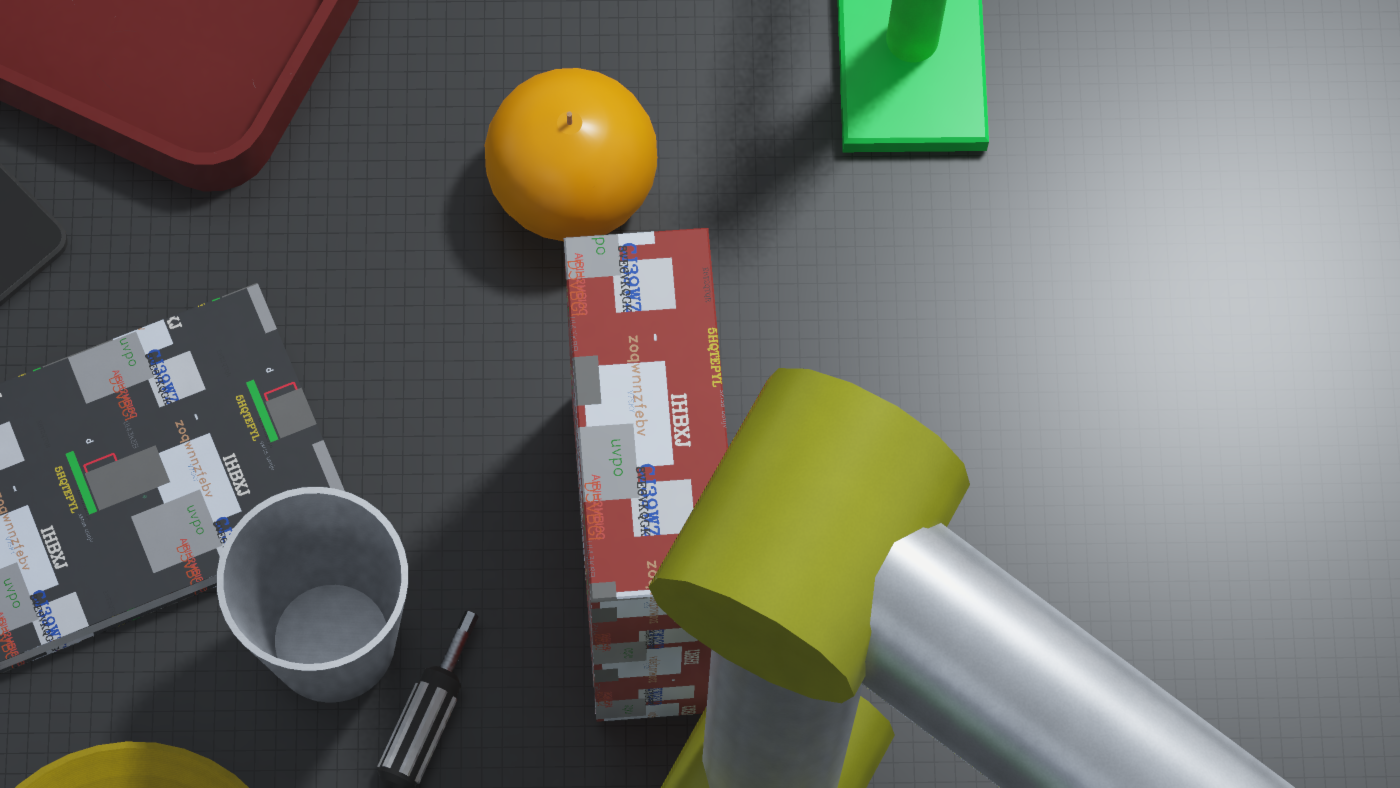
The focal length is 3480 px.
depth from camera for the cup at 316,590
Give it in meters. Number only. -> 1.65
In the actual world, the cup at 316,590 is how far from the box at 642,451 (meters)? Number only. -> 0.26
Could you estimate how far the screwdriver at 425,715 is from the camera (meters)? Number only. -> 1.61
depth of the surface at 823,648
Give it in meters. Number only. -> 1.10
